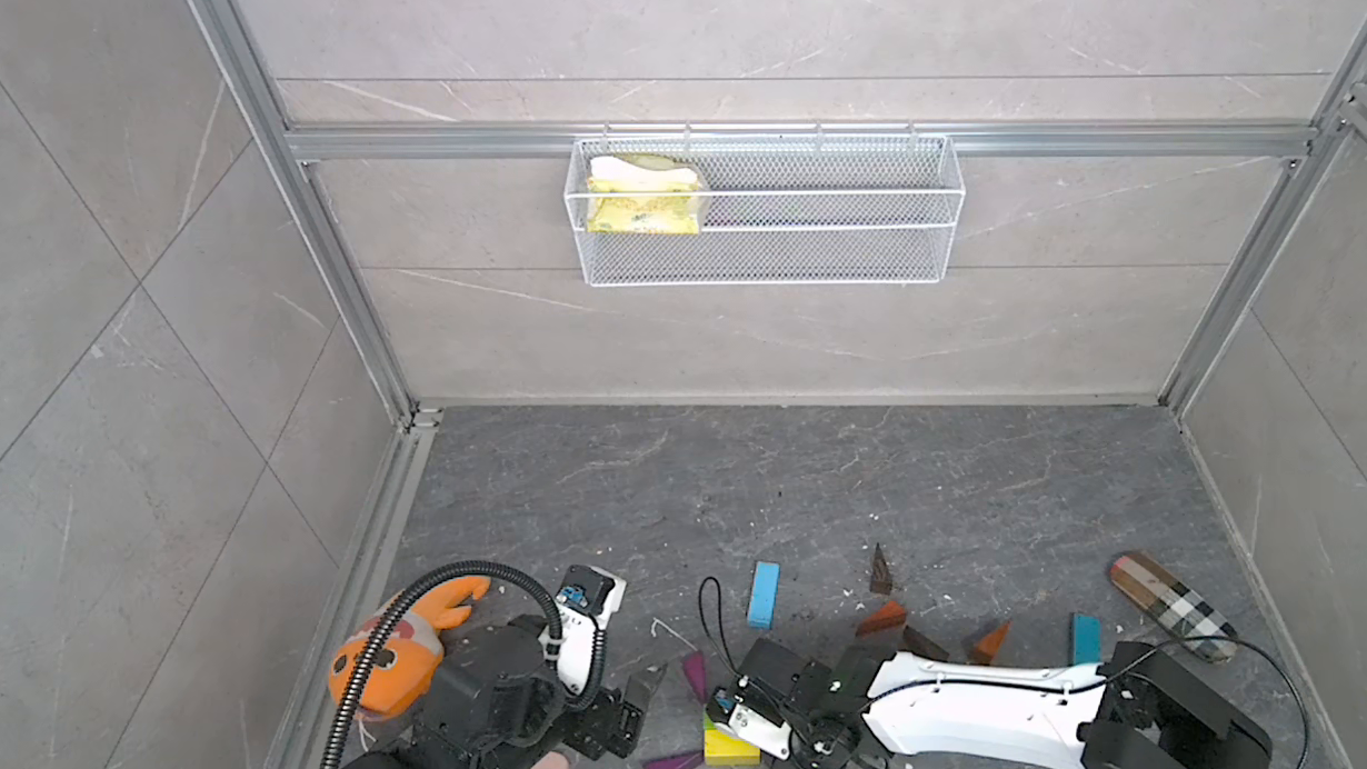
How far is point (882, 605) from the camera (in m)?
1.006
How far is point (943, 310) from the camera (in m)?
1.144
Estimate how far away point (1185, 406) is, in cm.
125.6
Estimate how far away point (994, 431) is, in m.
1.197
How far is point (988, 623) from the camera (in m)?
0.994
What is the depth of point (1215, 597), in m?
1.021
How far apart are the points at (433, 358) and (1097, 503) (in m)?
0.979
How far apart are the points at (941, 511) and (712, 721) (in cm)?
46.3
